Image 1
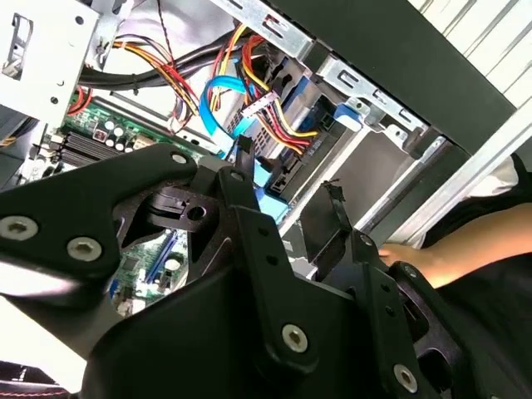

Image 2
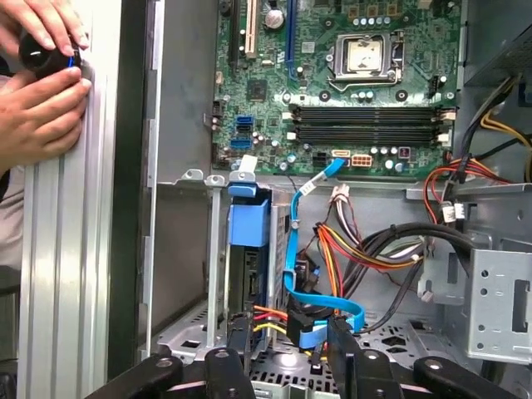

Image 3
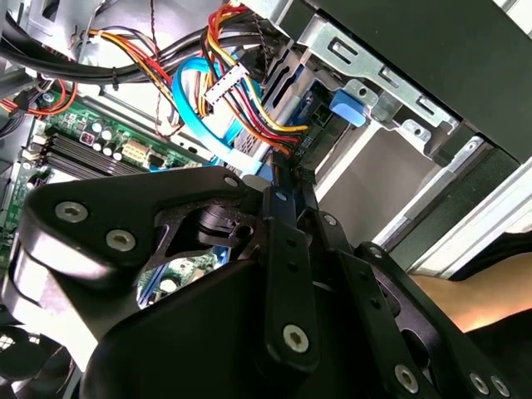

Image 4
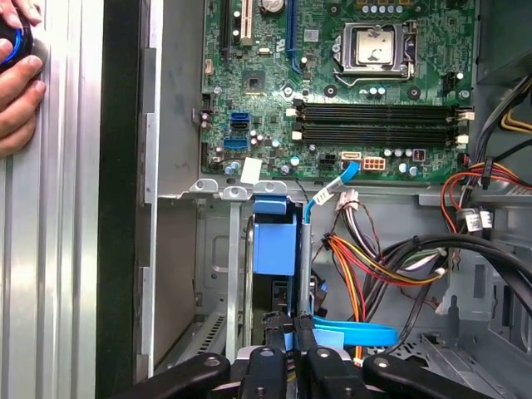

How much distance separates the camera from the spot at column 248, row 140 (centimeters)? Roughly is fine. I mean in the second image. Approximately 36 cm
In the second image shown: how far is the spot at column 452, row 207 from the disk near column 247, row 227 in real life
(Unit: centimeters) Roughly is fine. Approximately 19 cm
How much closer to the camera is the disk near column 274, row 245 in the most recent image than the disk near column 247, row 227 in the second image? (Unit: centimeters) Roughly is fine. 4 cm
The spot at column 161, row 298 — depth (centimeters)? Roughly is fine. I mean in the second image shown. Approximately 27 cm
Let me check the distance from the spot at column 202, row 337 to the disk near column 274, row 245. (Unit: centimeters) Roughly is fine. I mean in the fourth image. Approximately 14 cm
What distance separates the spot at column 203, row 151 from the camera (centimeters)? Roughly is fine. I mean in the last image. Approximately 31 cm
